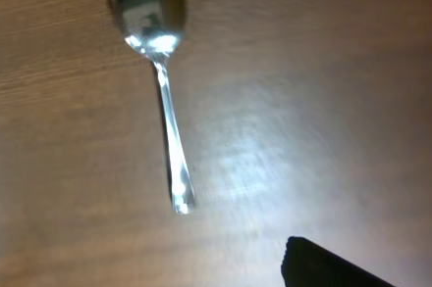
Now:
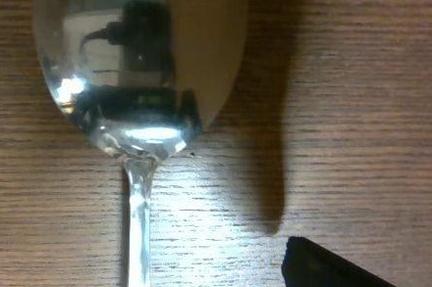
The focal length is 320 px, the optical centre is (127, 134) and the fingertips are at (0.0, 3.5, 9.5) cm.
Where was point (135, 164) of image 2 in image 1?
[156, 59]
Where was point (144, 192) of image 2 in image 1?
[165, 73]
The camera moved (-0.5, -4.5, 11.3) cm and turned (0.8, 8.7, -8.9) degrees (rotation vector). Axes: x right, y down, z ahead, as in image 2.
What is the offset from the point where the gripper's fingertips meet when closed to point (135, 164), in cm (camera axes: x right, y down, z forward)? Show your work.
In image 1: (156, 59)
Lens distortion: small
Corrected for the turn = (156, 59) rotated by (-0.8, -8.7, 8.9) degrees = (118, 66)
Parallax in y = 66 - 164 = -98 px
Pixels from centre = 66 - 134 = -68 px
Depth = (focal length · move down - pixels from centre · move ahead) / parallax = (320 · (-4.5) - (-68) · 11.3) / (-98) = (-1440 - (-768.4)) / (-98) = -671.6 / (-98) = 6.9 cm
Right of the camera = (x - centre x) · depth / focal length = (135 - 127) · 6.9 / 320 = 0.2 cm
Down from the camera = (y - centre y) · depth / focal length = (164 - 134) · 6.9 / 320 = 0.6 cm
Offset = (right, down, depth) - fingertips = (0.2, 0.6, 6.9) - (0.0, 3.5, 9.5) = (0.2, -2.9, -2.6) cm
Between the fingers? no
